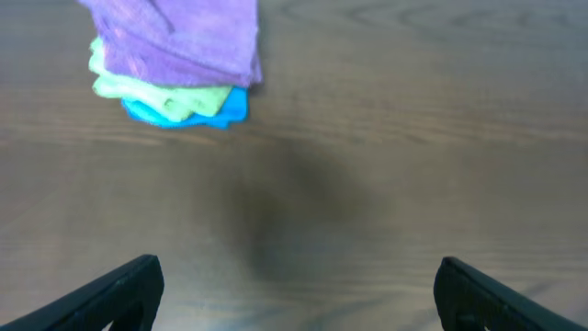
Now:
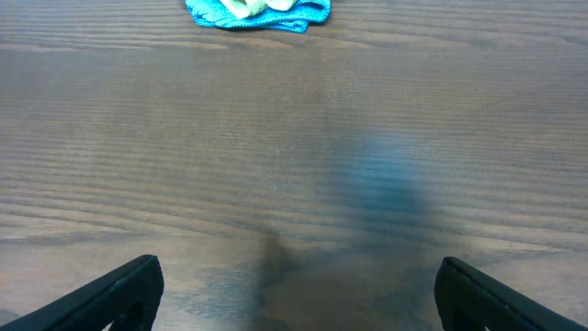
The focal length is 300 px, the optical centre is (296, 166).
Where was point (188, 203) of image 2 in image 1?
hidden
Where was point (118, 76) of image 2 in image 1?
[64, 175]
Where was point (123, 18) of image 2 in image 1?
[58, 108]
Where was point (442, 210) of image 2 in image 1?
[323, 278]
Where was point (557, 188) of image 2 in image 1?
[390, 255]
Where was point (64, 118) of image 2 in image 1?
[17, 221]
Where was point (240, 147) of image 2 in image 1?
[182, 240]
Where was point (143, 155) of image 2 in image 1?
[102, 253]
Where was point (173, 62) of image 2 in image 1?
[115, 159]
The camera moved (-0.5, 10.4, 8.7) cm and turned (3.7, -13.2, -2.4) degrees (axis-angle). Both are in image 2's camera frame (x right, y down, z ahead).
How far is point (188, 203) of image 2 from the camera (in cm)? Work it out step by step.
In image 1: hidden, so can't triangulate
Depth by eye ≈ 20.3 cm
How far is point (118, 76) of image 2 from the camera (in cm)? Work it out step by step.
In image 1: (64, 175)
Lens distortion: small
With the camera's turn undone = (64, 175) rotated by (-3.7, 13.2, 2.4) degrees = (158, 185)
Parallax in y = 185 − 76 = 109 px
Pixels from centre = 185 − 166 = 19 px
Depth = (focal length × move down − pixels from centre × move ahead) ÷ parallax = (300 × 10.4 − 19 × 8.7) ÷ 109 = (3120 − 165.3) ÷ 109 = 2954.7 ÷ 109 = 27.1 cm
